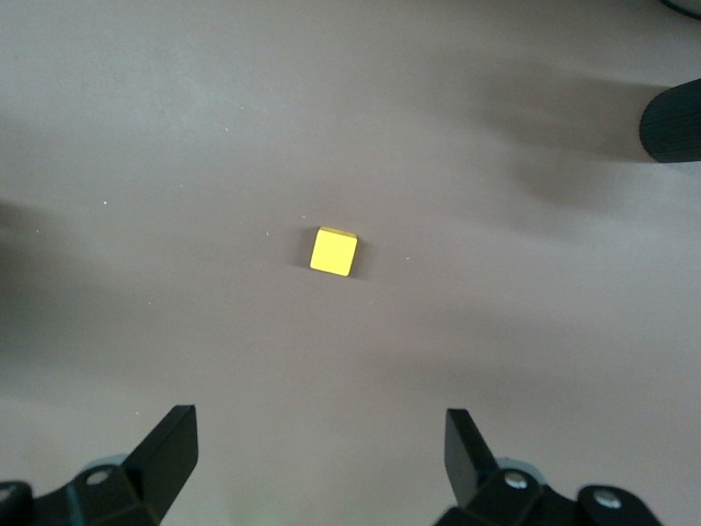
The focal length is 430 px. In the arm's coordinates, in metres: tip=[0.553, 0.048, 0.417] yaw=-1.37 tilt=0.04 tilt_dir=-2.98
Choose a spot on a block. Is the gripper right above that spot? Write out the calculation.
Block: pixel (332, 250)
Spot straight below the gripper: (342, 267)
Gap right in the picture: about -0.012 m
Gap up in the picture: about 0.021 m
Picture right, in the arm's axes = (cos(yaw), sin(yaw)) = (cos(-1.37), sin(-1.37)) = (0.199, -0.980)
Picture up, in the arm's axes = (-sin(yaw), cos(yaw)) = (0.980, 0.199)
Move = gap right * picture right + gap up * picture up = -0.012 * (0.199, -0.980) + 0.021 * (0.980, 0.199) = (0.018, 0.016) m
New position = tip + move = (0.553, 0.048) + (0.018, 0.016) = (0.571, 0.064) m
Length of the move = sqrt(0.018^2 + 0.016^2) = 0.024 m
Lined up (within 0.02 m)? 0.024 >= 0.02, so no
